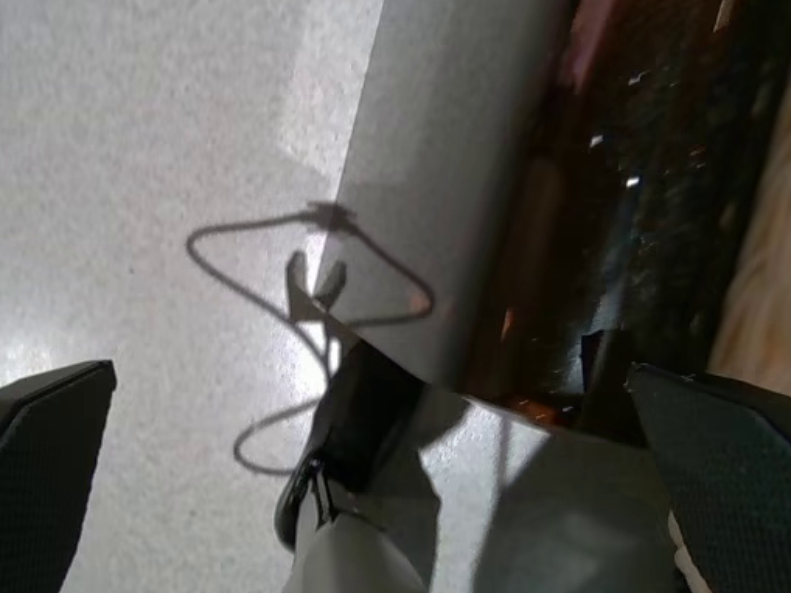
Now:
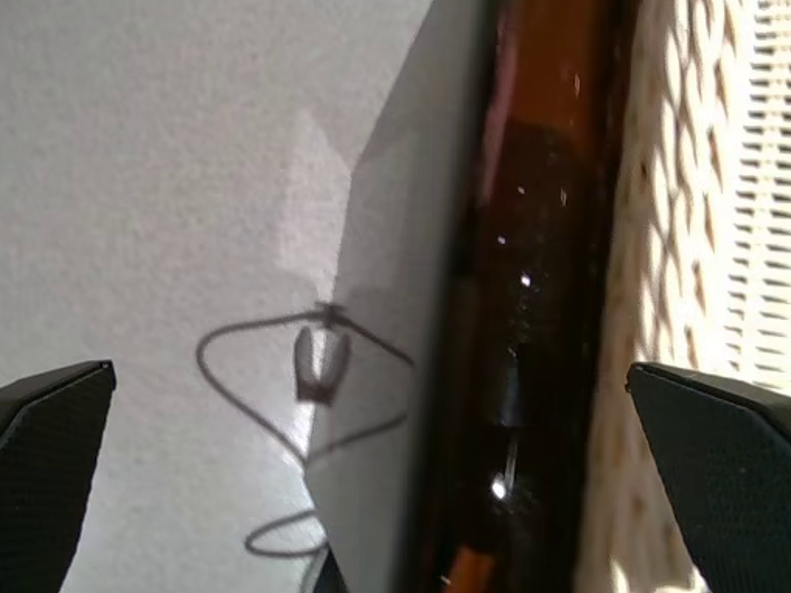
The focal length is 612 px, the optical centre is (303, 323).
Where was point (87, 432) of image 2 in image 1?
on the gripper
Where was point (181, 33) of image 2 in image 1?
out of view
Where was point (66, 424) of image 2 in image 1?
on the gripper
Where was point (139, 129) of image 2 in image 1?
out of view
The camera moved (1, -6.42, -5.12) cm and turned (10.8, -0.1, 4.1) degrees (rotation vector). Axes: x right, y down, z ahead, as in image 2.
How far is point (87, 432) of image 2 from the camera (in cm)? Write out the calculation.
Match in image 1: it moves with the camera, so can't triangulate
Estimated depth ≈ 10.3 cm
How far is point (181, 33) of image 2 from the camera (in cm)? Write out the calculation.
Match in image 1: out of view, so can't triangulate
Estimated depth ≈ 59.5 cm
